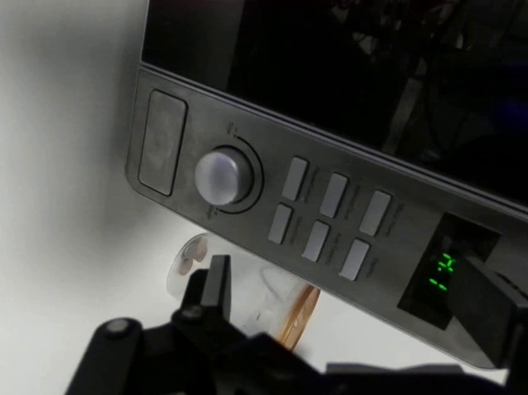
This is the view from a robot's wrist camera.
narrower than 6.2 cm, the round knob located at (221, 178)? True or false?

true

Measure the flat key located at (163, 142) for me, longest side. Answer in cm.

about 5.8 cm

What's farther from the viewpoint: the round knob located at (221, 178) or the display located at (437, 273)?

the round knob

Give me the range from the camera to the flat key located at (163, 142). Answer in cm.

about 26.2 cm

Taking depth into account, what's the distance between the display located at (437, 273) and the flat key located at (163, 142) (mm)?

about 165 mm

